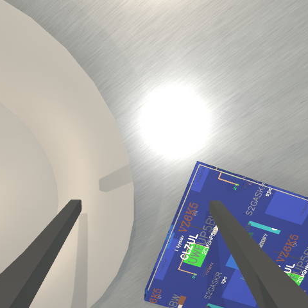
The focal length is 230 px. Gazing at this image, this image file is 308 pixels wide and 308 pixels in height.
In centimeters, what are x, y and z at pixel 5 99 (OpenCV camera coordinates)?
(-9.5, -3.5, 14.4)

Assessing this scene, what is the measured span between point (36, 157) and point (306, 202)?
18.6cm

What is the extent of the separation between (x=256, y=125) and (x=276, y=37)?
5.4 cm

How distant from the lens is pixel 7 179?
0.160 metres

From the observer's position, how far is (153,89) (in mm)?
148

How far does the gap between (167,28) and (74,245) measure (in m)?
0.160

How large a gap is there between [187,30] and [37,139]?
0.391ft

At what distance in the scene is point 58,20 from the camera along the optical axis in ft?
0.452

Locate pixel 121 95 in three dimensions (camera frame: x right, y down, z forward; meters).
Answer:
(-0.022, -0.038, 0.149)

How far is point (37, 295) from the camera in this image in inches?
6.95

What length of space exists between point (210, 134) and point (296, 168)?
6.6 cm

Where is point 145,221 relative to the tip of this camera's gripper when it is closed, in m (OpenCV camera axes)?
(-0.001, 0.019, 0.029)

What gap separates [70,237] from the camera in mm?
166

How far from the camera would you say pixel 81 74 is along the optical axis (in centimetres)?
12.9

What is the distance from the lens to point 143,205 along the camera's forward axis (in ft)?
0.555

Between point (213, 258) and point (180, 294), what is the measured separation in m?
0.041

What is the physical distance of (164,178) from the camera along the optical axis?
0.164 m

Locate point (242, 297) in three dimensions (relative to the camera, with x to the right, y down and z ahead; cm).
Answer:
(6.8, 11.1, 17.7)

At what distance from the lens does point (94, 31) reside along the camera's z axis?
0.139 metres
